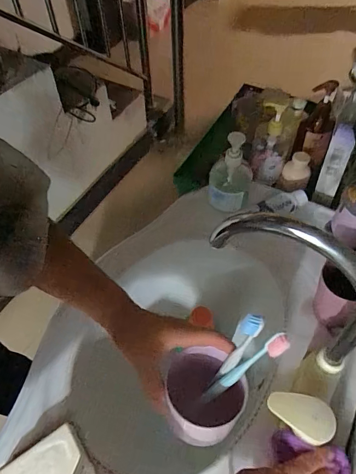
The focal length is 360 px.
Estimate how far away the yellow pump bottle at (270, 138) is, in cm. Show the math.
Endpoints: (271, 102), (265, 183)
True size ≈ 17.4 cm
Apparent size = √((271 - 265)² + (183 - 102)²) = 81 px
Depth = focal length × true size / apparent size = 360 × 17.4 / 81 = 77.3 cm
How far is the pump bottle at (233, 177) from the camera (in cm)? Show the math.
Endpoints: (241, 132), (221, 211)
True size ≈ 15.9 cm
Apparent size = √((241 - 221)² + (211 - 132)²) = 81 px
Depth = focal length × true size / apparent size = 360 × 15.9 / 81 = 70.7 cm
